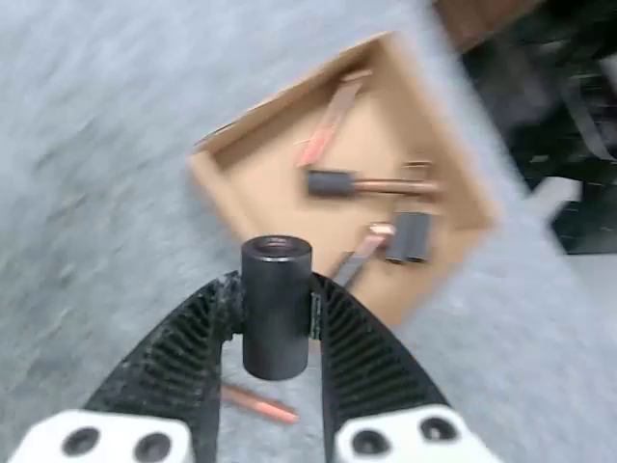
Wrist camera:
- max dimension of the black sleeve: 4.3 centimetres
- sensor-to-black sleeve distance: 12.2 centimetres
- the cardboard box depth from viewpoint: 25.0 centimetres
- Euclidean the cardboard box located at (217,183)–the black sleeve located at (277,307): 14.2 centimetres
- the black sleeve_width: 2.0 centimetres
